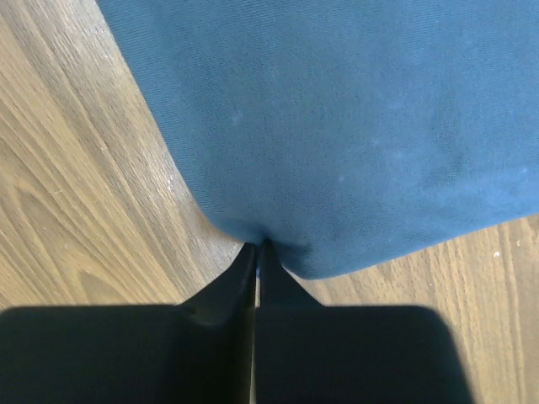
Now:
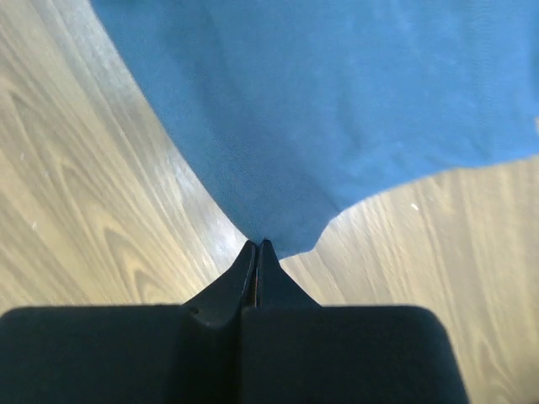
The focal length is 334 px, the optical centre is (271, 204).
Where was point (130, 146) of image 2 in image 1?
[116, 165]
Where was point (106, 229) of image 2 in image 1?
[83, 272]
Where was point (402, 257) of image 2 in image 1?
[469, 313]
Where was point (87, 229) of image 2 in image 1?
[56, 272]
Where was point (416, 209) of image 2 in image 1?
[497, 257]
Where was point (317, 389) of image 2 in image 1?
on the gripper
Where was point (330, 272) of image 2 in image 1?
hidden
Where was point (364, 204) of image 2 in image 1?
[431, 249]
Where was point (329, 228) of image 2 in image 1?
[381, 278]
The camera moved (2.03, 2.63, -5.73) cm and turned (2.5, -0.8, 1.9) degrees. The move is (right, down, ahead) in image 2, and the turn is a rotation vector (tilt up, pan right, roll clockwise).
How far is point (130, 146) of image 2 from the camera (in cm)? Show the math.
Match in image 1: (116, 165)
Lens distortion: small
With the camera's turn undone = (116, 165) rotated by (-2.5, 0.8, -1.9) degrees = (121, 185)
Parallax in y = 185 - 146 = 39 px
Pixels from centre = 185 - 204 = -19 px
Depth = (focal length · move down - pixels from centre · move ahead) / parallax = (334 · 2.63 - (-19) · (-5.73)) / 39 = (878.42 - 108.87) / 39 = 769.55 / 39 = 19.7 cm
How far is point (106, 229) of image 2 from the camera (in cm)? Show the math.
Match in image 1: (83, 272)
Lens distortion: small
With the camera's turn undone = (83, 272) rotated by (-2.5, 0.8, -1.9) degrees = (90, 293)
Parallax in y = 293 - 229 = 64 px
Pixels from centre = 293 - 204 = 89 px
Depth = (focal length · move down - pixels from centre · move ahead) / parallax = (334 · 2.63 - 89 · (-5.73)) / 64 = (878.42 - (-509.97)) / 64 = 1388.39 / 64 = 21.7 cm
